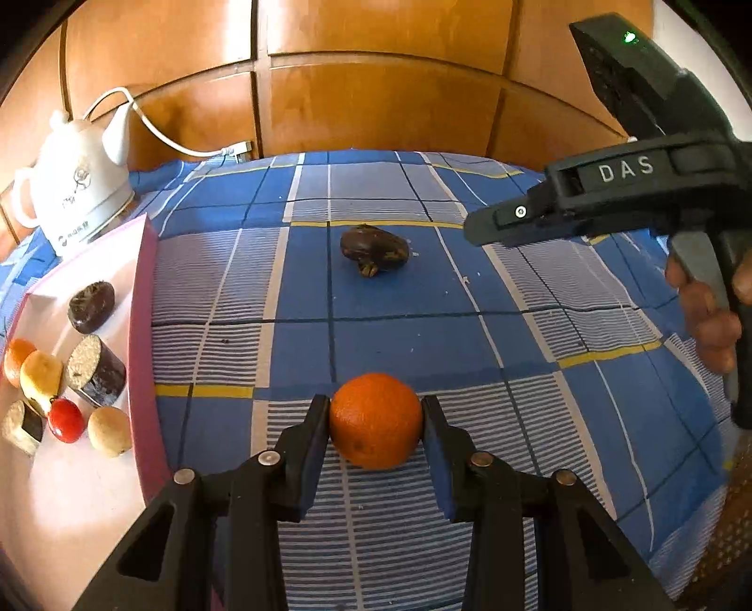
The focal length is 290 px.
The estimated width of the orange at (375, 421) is 35 mm.
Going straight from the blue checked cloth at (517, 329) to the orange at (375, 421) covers 129 mm.
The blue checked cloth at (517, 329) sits 177 mm from the camera.
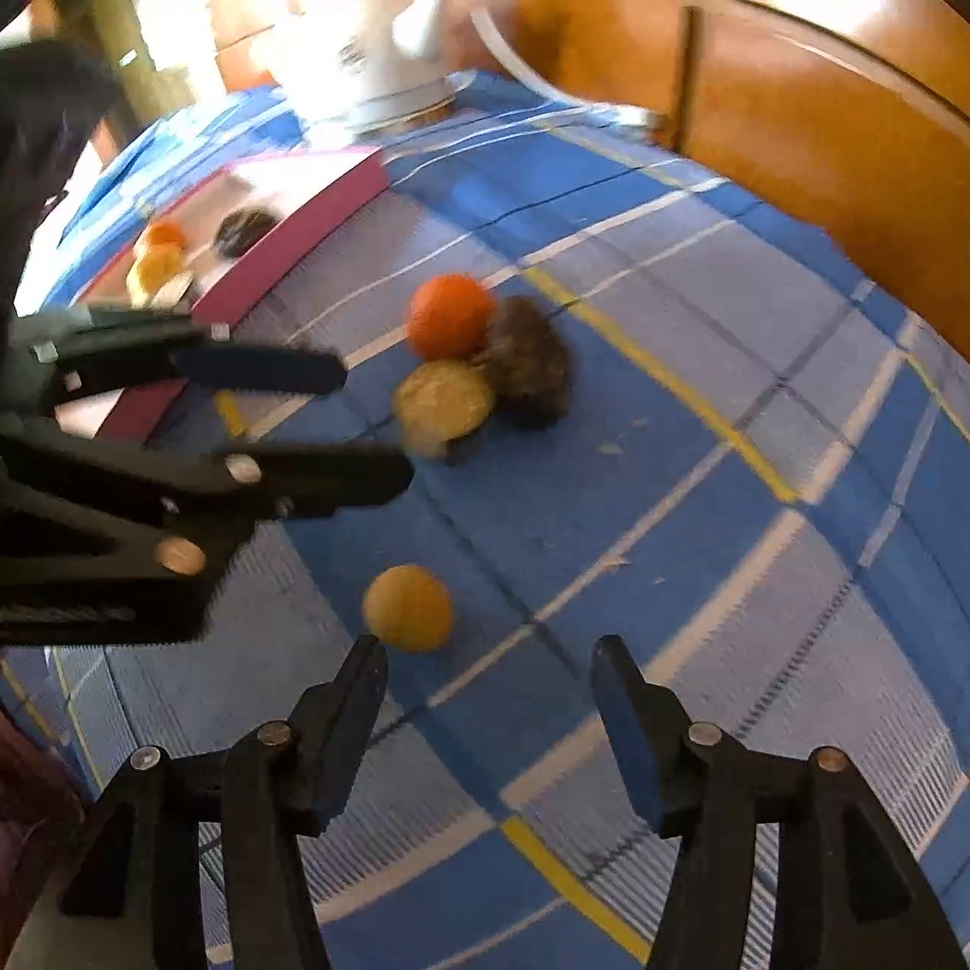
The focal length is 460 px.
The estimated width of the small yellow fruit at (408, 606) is 28 mm.
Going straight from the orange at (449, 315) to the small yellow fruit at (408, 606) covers 105 mm.
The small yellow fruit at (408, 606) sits 129 mm from the camera.
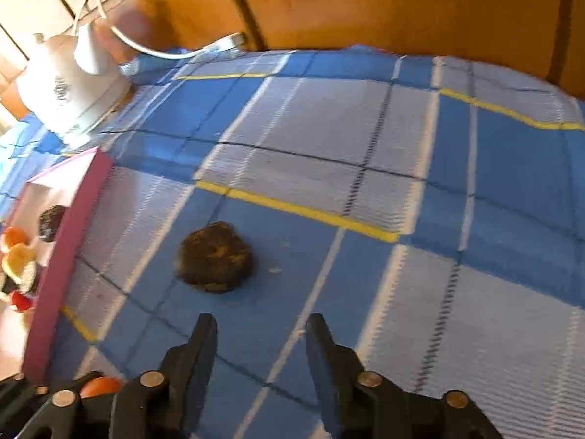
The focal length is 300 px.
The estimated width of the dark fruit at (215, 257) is 45 mm.
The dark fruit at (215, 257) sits 175 mm from the camera.
